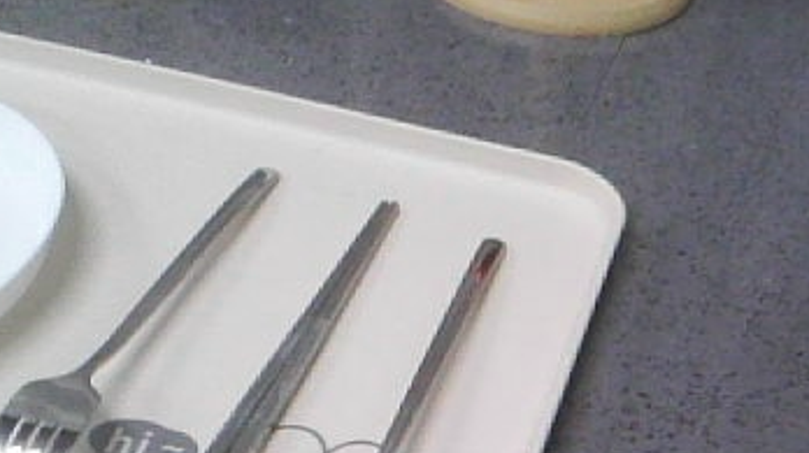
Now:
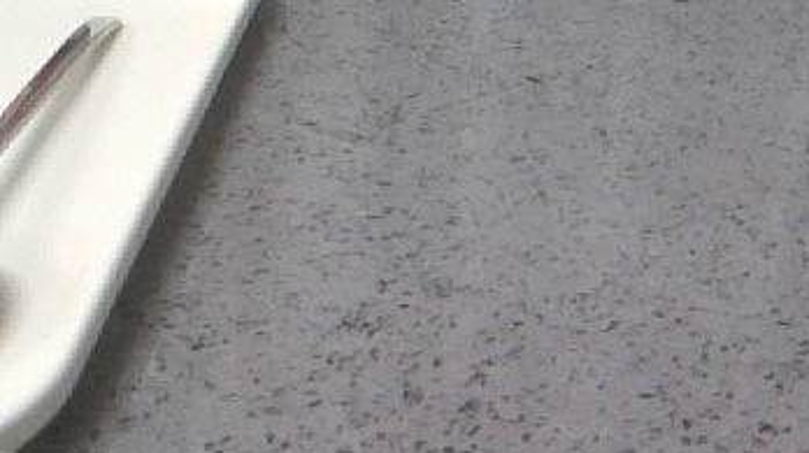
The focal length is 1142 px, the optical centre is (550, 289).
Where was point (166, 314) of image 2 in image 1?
out of view
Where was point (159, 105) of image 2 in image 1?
[529, 354]
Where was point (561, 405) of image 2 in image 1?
out of view
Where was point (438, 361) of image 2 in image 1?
out of view
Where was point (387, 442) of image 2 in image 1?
out of view
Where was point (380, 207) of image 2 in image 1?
out of view
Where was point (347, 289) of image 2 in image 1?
out of view
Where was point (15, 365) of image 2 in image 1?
out of view
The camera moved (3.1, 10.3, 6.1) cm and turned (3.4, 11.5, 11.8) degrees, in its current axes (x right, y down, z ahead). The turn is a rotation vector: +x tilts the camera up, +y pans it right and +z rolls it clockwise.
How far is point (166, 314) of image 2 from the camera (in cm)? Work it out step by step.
Match in image 1: out of view, so can't triangulate
Estimated depth ≈ 23.6 cm
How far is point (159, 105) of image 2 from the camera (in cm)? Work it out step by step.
Match in image 1: (529, 354)
Lens distortion: small
Without the rotation = (529, 354) rotated by (-3.4, -11.5, -11.8) degrees = (318, 451)
Shift in y = 451 − 105 = 346 px
Pixels from centre = 451 − 289 = 162 px
Depth = (focal length × move down − pixels from centre × move ahead) / shift = (1142 × 10.3 − 162 × 6.1) / 346 = (11762.6 − 988.2) / 346 = 10774.4 / 346 = 31.1 cm
